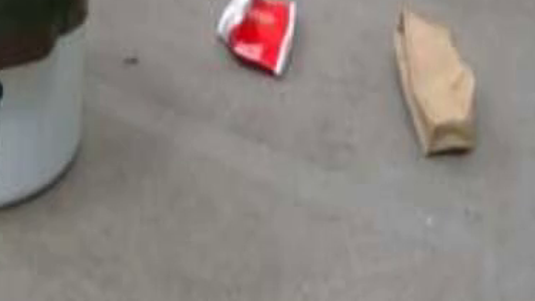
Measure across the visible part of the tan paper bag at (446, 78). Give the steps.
True size ≈ 8.6 cm
Edges: (403, 87), (473, 73)
Size in the image = √((473 − 403)² + (87 − 73)²) = 71 px
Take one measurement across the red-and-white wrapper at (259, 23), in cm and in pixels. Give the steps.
True size ≈ 9.7 cm
Edges: (228, 4), (291, 42)
Size in the image = √((291 − 228)² + (42 − 4)²) = 74 px
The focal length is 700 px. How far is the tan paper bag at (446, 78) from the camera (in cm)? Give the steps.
Distance = focal length × true size ÷ size in the image = 700 × 8.6 ÷ 71 = 84.8 cm
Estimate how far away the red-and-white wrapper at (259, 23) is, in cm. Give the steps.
Distance = focal length × true size ÷ size in the image = 700 × 9.7 ÷ 74 = 91.8 cm
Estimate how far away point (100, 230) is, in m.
0.694
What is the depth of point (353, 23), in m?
1.082
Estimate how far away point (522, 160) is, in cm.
84.5
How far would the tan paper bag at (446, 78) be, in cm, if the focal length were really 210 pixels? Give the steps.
Distance = focal length × true size ÷ size in the image = 210 × 8.6 ÷ 71 = 25.4 cm
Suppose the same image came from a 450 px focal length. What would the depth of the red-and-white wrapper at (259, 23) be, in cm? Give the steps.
Distance = focal length × true size ÷ size in the image = 450 × 9.7 ÷ 74 = 59.0 cm
